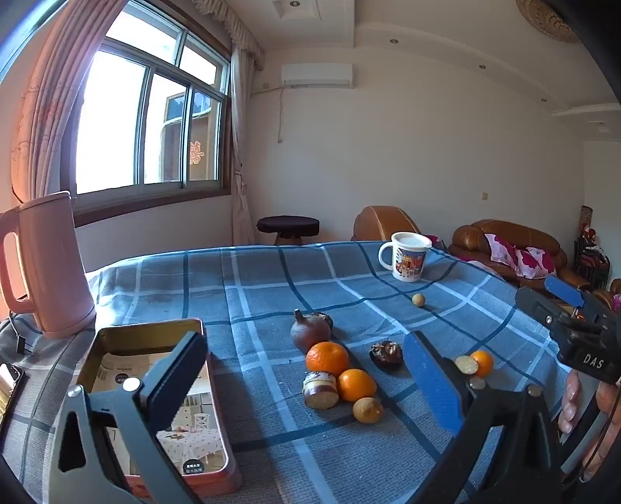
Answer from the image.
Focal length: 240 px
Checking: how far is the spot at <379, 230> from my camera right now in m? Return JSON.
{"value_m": 1.45}
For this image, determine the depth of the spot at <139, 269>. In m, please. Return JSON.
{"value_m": 0.40}
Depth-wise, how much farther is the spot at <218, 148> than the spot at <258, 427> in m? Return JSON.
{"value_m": 1.88}
